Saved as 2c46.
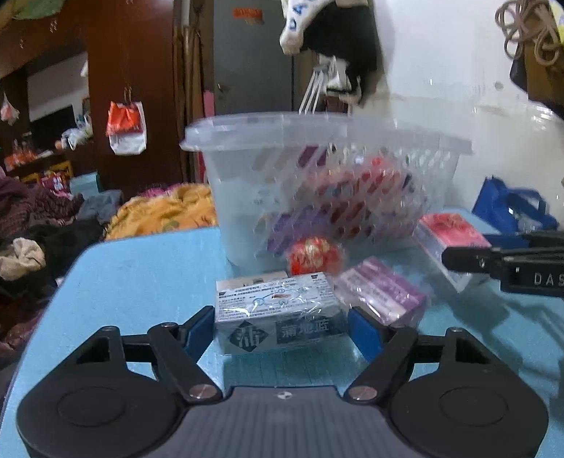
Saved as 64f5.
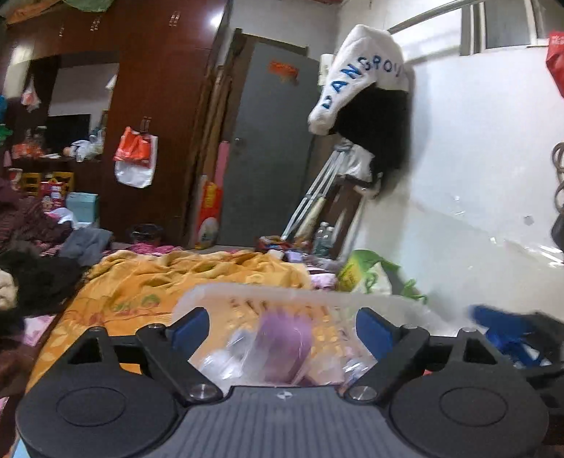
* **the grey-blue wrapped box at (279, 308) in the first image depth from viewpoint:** 13.4cm
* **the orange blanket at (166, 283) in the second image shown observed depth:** 90.2cm
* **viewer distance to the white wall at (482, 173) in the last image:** 70.2cm
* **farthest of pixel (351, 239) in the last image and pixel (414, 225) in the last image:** Pixel (351, 239) in the last image
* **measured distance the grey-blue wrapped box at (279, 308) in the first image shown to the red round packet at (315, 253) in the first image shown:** 8.3cm
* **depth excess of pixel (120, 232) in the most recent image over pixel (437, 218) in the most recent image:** 111.0cm
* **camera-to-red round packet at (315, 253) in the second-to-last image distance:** 21.0cm
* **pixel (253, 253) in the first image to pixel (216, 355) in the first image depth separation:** 7.7cm
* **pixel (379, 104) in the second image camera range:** 106.0cm
